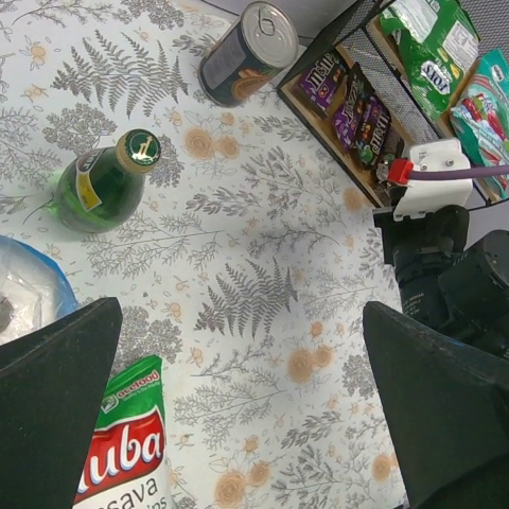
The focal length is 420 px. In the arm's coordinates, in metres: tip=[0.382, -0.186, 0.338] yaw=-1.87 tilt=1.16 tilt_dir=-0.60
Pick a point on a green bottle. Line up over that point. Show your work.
Green bottle: pixel (100, 188)
Going straight down, the gripper lands at: (63, 325)
Gap right in the picture ≈ -0.008 m (measured parallel to the ground, though from here the point appears right of the landing spot)
Gap up in the picture ≈ 0.100 m
Picture right, in the arm's axes = (cos(yaw), sin(yaw)) = (cos(-1.87), sin(-1.87)) = (-0.295, -0.956)
Picture up, in the arm's axes = (-sin(yaw), cos(yaw)) = (0.956, -0.295)
Move = gap right × picture right + gap up × picture up = -0.008 × (-0.295, -0.956) + 0.100 × (0.956, -0.295) = (0.098, -0.022) m
New position = tip + move = (0.382, -0.186) + (0.098, -0.022) = (0.480, -0.208) m
Distance to move = √(0.098² + (-0.022)²) = 0.100 m
Already lined up (within 0.02 m)? 0.100 ≥ 0.02, so no
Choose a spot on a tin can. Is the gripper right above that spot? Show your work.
Tin can: pixel (260, 45)
Going straight down, the gripper lands at: (63, 325)
Gap right in the picture ≈ 0.144 m
Gap up in the picture ≈ 0.293 m
Picture right, in the arm's axes = (cos(yaw), sin(yaw)) = (cos(-1.87), sin(-1.87)) = (-0.295, -0.956)
Picture up, in the arm's axes = (-sin(yaw), cos(yaw)) = (0.956, -0.295)
Move = gap right × picture right + gap up × picture up = 0.144 × (-0.295, -0.956) + 0.293 × (0.956, -0.295) = (0.238, -0.224) m
New position = tip + move = (0.382, -0.186) + (0.238, -0.224) = (0.620, -0.410) m
Distance to move = √(0.238² + (-0.224)²) = 0.327 m
Lined up (within 0.02 m)? 0.327 ≥ 0.02, so no
